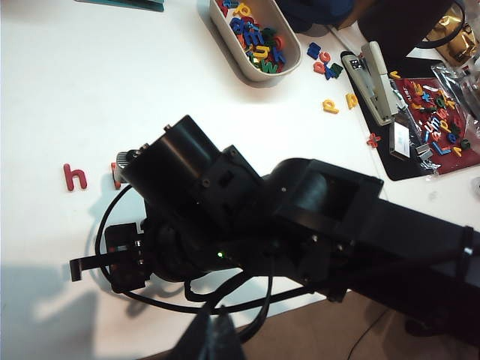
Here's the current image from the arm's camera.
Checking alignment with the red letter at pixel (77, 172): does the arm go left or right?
Left
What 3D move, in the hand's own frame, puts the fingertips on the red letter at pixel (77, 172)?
Left: 19.0 cm / down: 10.5 cm / forward: 28.6 cm
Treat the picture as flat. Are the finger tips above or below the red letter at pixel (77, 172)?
Below
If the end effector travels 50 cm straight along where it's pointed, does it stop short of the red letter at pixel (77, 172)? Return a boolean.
False
